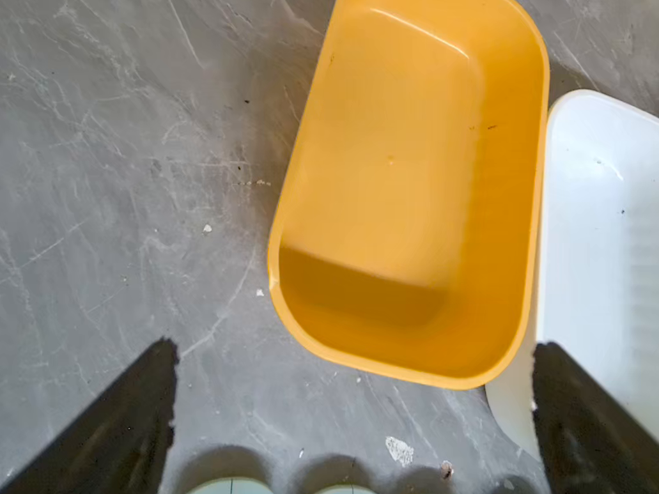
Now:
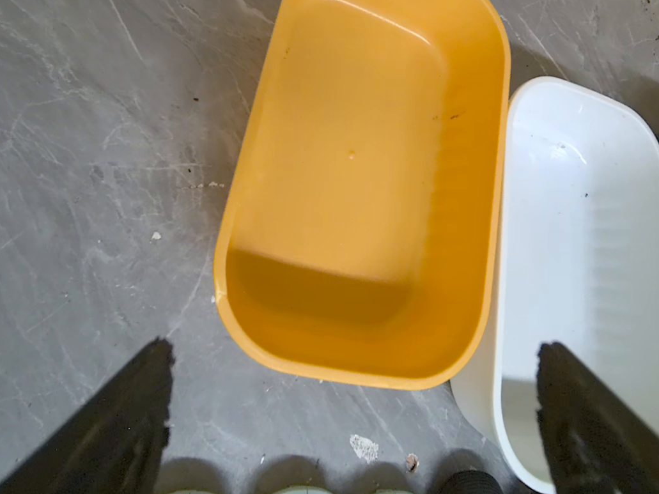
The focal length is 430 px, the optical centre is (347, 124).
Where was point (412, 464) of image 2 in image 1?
[447, 471]
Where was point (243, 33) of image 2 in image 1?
[291, 41]
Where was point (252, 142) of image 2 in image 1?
[304, 140]
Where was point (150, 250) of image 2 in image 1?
[201, 241]
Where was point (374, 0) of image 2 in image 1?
[415, 13]
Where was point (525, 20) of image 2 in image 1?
[560, 36]
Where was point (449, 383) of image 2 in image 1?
[485, 390]
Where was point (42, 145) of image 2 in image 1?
[108, 138]
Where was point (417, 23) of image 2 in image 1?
[456, 36]
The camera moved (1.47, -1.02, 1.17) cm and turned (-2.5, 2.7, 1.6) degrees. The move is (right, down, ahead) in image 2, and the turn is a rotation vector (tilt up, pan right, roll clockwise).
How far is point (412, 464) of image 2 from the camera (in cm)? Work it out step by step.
Same point in image 1: (447, 471)
Lens distortion: small, but non-square pixels can throw off triangulation
Estimated depth ≈ 28.3 cm
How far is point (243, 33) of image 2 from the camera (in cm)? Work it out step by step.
Same point in image 1: (291, 41)
Lens distortion: small
With the camera's turn undone = (291, 41) rotated by (2.5, -2.7, -1.6) degrees = (267, 23)
Disparity in x = 267 − 243 = 24 px
Pixels from centre = 267 − 347 = -80 px
Depth = (focal length × move right − pixels from centre × move ahead) ÷ disparity = (430 × 1.47 − (-80) × 1.17) ÷ 24 = (632.1 − (-93.6)) ÷ 24 = 725.7 ÷ 24 = 30.2 cm
